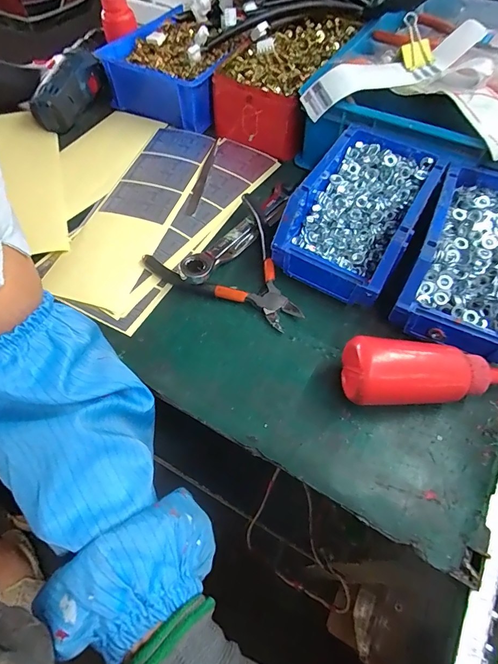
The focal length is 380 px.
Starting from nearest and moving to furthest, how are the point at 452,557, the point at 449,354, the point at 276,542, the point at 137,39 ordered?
the point at 452,557
the point at 449,354
the point at 137,39
the point at 276,542

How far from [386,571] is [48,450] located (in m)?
0.622

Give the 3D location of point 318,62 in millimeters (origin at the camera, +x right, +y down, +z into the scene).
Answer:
(92, -356, 498)

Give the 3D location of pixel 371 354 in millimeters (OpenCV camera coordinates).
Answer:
(85, 16, 262)

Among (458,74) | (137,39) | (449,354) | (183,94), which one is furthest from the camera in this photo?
(137,39)

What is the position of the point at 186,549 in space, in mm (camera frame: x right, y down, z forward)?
(-36, 126, 221)

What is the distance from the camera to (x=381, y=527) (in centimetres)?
23.7

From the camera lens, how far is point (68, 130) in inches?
18.88

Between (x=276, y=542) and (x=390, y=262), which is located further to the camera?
(x=276, y=542)

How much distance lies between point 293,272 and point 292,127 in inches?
7.82

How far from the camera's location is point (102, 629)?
0.209 m

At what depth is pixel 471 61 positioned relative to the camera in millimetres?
385

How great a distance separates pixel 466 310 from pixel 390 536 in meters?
0.177

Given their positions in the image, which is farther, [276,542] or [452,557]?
[276,542]

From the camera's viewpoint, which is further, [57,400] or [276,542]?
[276,542]

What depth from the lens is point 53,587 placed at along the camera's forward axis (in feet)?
0.670

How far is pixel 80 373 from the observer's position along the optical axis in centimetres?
24.6

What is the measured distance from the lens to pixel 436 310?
299mm

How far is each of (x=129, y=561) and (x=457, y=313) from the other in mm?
283

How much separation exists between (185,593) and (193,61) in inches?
21.29

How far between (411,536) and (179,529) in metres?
0.143

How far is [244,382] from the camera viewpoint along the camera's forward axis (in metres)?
0.299

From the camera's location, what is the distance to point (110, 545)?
8.05 inches
